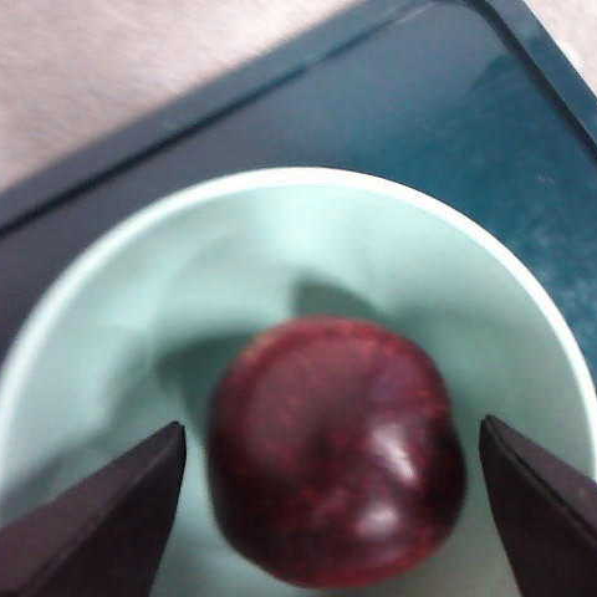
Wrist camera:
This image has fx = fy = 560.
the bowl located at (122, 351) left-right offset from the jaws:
Left by 53 mm
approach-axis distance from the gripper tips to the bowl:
19 mm
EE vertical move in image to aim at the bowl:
Up
